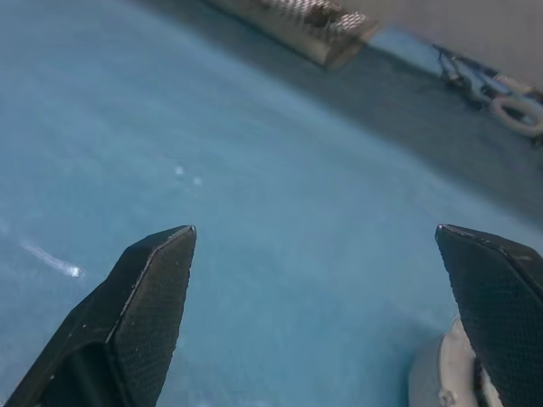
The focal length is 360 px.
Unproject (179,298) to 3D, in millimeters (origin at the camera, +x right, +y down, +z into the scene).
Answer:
(-24, 25, 94)

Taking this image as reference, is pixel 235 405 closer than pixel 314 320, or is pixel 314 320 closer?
pixel 235 405

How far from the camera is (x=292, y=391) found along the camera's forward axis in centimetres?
17.4

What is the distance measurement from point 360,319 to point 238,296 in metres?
0.08

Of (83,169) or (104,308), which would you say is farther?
(83,169)

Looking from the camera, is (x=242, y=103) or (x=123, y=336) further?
(x=242, y=103)

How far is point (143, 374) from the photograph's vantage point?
0.226 feet

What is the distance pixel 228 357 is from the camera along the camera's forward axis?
17.6 centimetres

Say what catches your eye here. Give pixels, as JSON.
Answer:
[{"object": "housing", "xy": [442, 383]}]

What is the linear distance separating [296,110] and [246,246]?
8.13 inches

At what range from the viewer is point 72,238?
0.20 m

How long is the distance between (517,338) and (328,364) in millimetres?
136

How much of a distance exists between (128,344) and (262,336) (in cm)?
13.7

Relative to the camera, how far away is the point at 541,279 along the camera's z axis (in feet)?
0.22

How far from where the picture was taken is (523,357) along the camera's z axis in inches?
2.64

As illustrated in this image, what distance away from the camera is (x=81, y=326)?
0.202 ft

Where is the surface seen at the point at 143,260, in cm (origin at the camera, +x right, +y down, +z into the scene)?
(-2.7, 1.2, 7.5)

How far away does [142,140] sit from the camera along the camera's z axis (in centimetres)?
27.3
